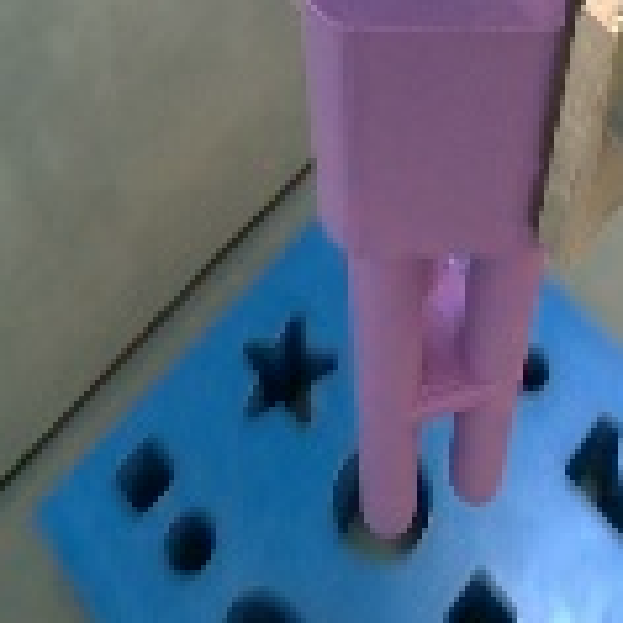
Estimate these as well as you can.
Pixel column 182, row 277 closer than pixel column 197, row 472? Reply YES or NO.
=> NO
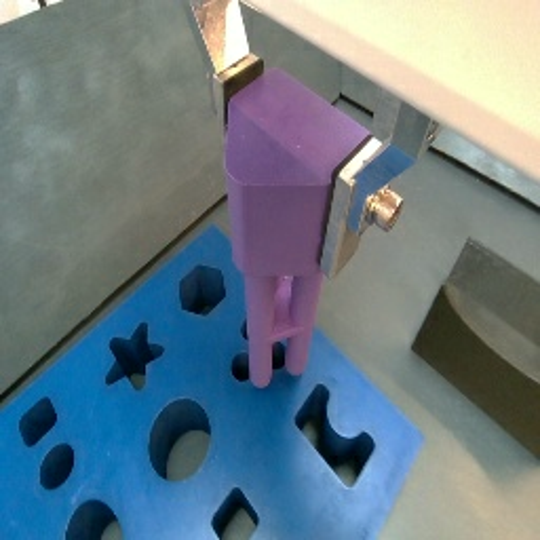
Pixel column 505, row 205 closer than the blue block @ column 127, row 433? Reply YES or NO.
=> NO
